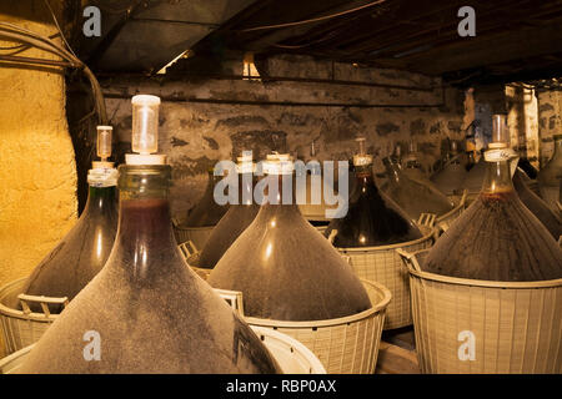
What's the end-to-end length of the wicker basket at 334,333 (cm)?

37.7 centimetres end to end.

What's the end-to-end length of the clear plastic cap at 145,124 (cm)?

9.5 centimetres end to end.

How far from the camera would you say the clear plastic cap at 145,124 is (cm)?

Approximately 108.4 centimetres.

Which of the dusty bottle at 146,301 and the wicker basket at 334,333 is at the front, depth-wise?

That would be the dusty bottle.

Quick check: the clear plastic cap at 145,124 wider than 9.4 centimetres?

no

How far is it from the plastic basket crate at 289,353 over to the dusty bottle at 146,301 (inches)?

12.8 inches

